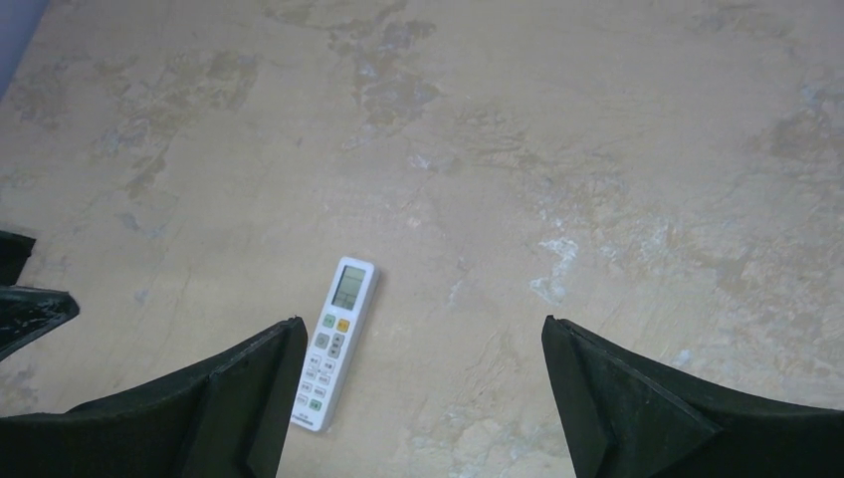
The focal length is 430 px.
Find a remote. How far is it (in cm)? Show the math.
Position in the image: (338, 331)
Opposite edges: (304, 427), (362, 261)
Apparent size = √((362 - 304)² + (427 - 261)²) = 176 px
Real size ≈ 14.9 cm
Depth = focal length · real size / apparent size = 430 · 14.9 / 176 = 36.4 cm
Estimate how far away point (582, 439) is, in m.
0.113
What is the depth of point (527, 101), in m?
0.425
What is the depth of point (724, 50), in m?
0.398
